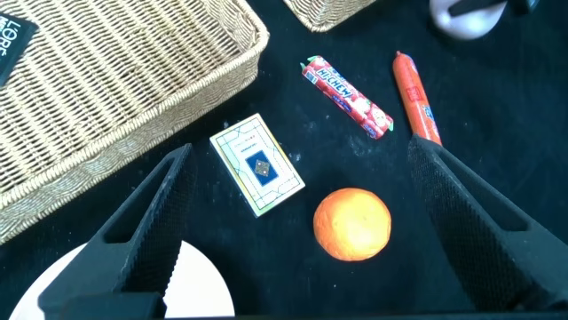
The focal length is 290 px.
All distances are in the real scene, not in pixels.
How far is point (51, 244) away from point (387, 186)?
347 mm

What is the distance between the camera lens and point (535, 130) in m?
0.42

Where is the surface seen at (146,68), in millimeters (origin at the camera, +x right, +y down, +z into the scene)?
(-143, -98, 311)

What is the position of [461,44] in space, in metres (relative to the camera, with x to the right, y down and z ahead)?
(0.281, -0.175, 0.437)

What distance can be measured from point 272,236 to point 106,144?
6.91 inches

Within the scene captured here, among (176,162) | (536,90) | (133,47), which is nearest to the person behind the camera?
(176,162)

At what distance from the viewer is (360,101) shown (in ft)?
1.12

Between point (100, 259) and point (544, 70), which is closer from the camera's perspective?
point (100, 259)

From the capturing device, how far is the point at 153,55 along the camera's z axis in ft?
1.04

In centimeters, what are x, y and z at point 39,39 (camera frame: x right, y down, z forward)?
(-24.9, -12.5, 29.7)

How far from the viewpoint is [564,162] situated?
417mm

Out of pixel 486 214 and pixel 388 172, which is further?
pixel 388 172

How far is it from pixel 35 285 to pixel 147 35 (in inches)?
10.29

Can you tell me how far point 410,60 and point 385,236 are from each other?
0.793ft

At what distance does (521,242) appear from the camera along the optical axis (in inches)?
2.83

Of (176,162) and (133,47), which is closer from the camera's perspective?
(176,162)

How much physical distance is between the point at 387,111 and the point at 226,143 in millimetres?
213

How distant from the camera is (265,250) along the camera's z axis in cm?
29.4

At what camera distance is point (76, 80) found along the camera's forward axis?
293 mm

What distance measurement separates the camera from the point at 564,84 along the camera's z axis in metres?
0.46

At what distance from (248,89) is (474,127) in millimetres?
318

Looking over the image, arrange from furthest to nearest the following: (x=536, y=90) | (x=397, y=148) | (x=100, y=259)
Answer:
1. (x=536, y=90)
2. (x=397, y=148)
3. (x=100, y=259)

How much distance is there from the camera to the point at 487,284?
77 mm
